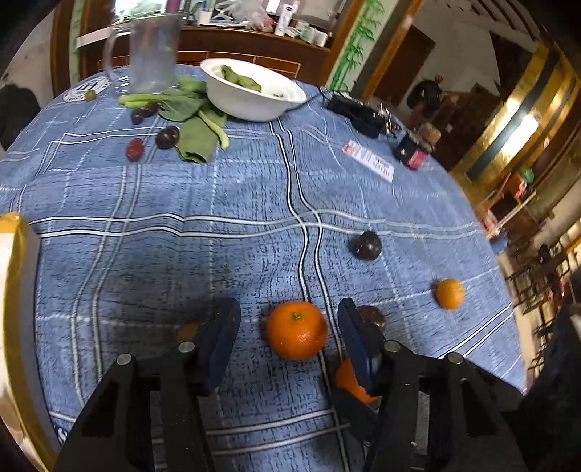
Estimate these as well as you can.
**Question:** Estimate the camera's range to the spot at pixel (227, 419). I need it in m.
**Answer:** 0.096 m

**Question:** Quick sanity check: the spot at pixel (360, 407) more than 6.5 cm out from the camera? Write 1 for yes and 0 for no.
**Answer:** 1

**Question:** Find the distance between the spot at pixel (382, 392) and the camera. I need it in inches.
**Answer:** 2.5 in

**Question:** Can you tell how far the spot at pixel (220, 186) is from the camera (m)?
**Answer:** 0.180 m

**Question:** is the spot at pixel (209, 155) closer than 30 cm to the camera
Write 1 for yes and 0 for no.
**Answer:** 1

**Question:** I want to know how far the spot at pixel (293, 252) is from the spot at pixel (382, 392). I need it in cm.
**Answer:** 11.3 cm

